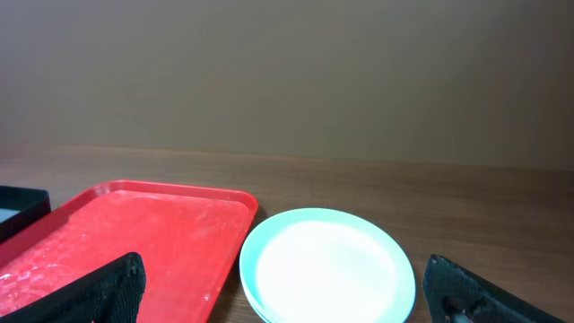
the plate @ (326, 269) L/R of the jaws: right
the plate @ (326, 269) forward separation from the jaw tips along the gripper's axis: 17.5 centimetres
